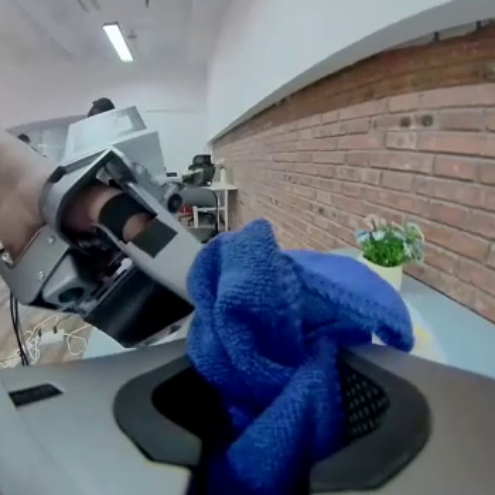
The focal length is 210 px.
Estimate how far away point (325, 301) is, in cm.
8.8
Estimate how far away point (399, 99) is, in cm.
53.2
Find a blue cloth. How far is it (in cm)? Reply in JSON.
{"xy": [275, 318], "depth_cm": 7.6}
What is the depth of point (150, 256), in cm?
9.8
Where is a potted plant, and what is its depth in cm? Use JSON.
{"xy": [388, 245], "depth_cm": 45.9}
